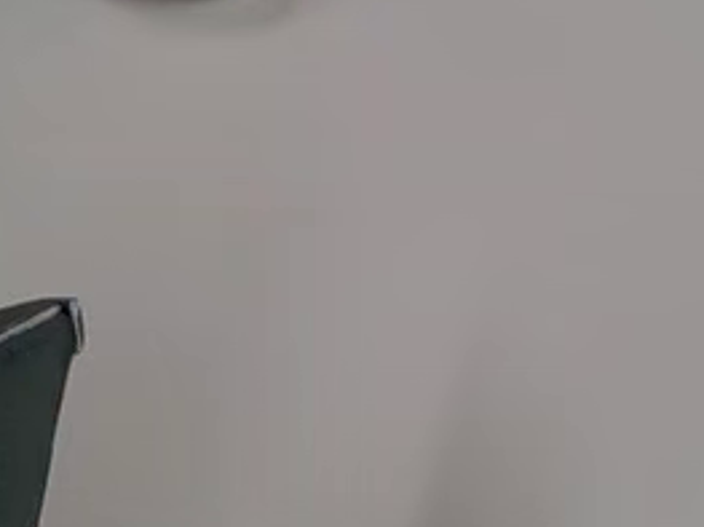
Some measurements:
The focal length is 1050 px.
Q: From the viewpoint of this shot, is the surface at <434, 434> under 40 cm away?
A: Yes
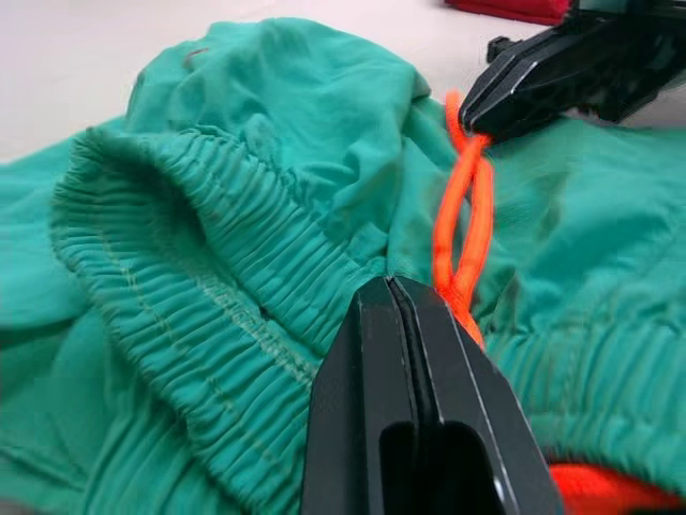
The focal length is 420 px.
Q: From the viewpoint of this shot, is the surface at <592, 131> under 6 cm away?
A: No
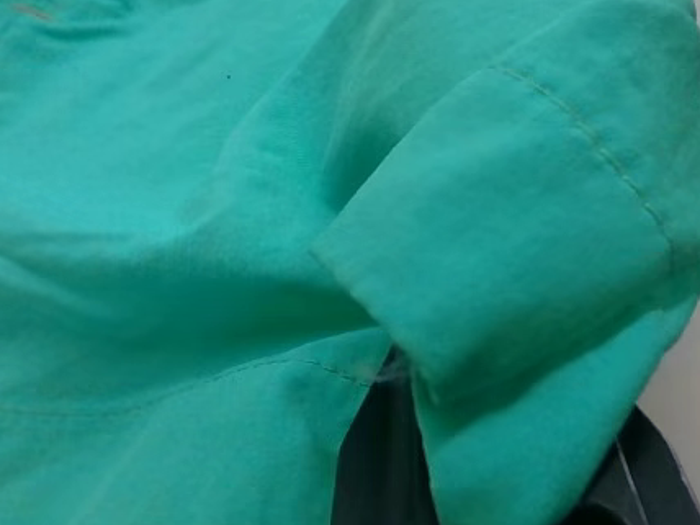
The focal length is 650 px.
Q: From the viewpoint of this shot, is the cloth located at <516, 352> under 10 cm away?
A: Yes
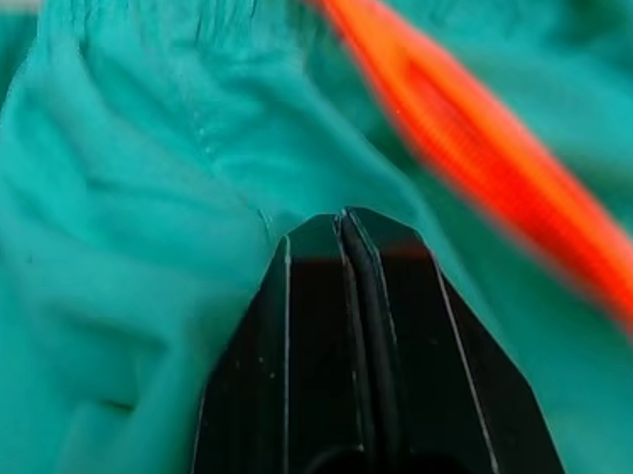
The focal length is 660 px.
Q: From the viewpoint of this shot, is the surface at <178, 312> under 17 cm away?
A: Yes
